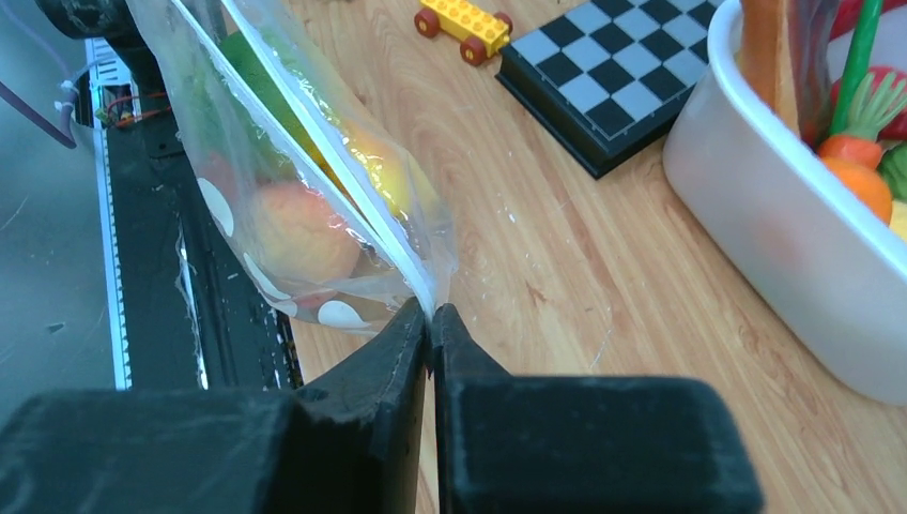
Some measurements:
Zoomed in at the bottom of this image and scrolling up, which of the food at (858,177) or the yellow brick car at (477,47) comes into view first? The food.
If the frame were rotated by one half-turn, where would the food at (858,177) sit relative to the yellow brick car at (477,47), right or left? Left.
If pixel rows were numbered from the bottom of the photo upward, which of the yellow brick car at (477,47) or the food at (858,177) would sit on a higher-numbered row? The yellow brick car.
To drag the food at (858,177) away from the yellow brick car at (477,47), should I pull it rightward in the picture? Yes.
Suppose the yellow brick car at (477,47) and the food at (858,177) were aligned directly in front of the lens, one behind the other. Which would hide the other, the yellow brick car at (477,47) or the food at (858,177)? The food.
